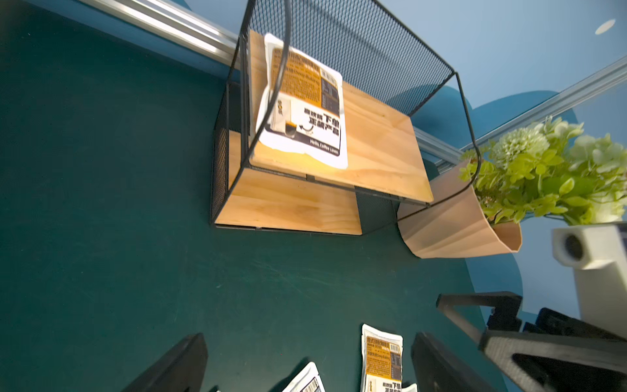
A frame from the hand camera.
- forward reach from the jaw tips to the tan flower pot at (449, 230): 29 centimetres
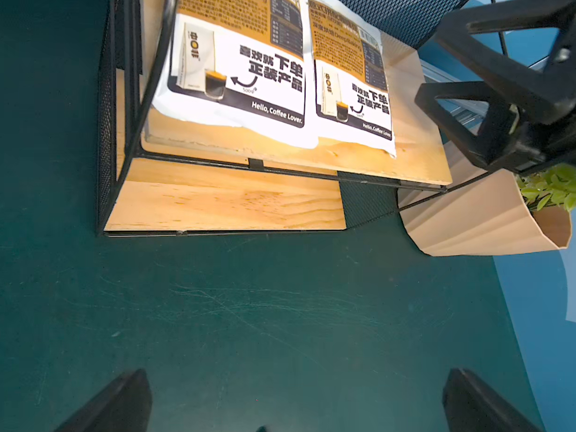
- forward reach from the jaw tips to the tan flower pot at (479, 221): 28 centimetres
